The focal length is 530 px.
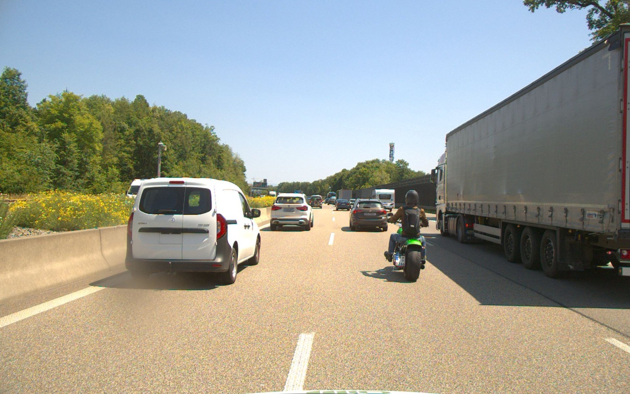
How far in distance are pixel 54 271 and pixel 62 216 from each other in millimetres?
2511

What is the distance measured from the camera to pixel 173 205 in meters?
7.99

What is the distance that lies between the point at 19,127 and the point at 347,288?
68.6 m

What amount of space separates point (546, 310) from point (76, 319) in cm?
627

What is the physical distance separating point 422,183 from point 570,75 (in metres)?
69.1

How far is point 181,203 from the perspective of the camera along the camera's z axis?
8032 millimetres

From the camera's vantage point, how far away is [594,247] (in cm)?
994

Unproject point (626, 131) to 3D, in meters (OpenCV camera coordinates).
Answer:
(4.54, -0.88, 7.84)

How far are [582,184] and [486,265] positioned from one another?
366cm

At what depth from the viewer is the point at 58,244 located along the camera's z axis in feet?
29.6

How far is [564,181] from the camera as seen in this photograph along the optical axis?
10.1 metres

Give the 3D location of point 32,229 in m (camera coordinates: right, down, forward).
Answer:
(-5.50, 0.64, 10.15)

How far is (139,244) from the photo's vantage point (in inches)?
305

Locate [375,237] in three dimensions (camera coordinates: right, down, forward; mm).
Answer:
(2232, 1671, 21470)

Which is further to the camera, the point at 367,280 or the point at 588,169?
the point at 367,280

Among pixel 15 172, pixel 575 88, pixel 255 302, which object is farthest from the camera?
pixel 15 172

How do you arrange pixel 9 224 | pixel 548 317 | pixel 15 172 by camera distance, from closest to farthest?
pixel 548 317, pixel 9 224, pixel 15 172

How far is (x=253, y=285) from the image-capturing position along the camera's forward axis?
930 centimetres

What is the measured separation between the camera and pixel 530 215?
1185 centimetres

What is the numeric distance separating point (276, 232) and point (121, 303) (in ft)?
52.0

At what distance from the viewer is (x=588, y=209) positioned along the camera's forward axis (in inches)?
357

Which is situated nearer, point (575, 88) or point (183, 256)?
point (183, 256)

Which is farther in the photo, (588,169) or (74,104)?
(74,104)
